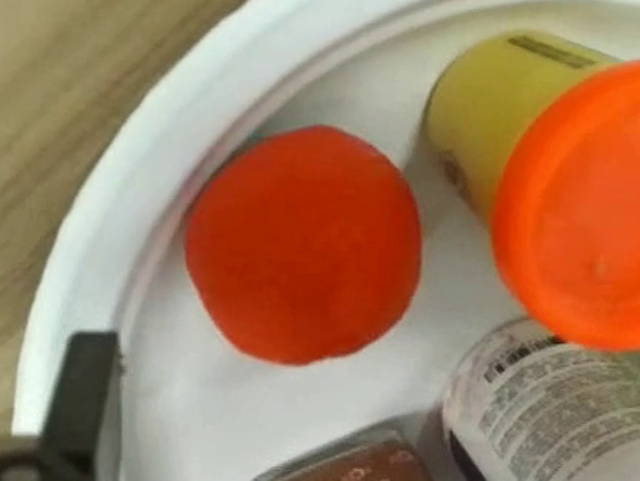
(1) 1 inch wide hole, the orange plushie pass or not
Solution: no
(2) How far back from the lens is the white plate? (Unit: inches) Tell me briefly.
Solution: It's roughly 9.5 inches from the lens.
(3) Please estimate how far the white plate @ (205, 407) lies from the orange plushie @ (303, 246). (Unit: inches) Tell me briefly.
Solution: Estimated: 2.3 inches.
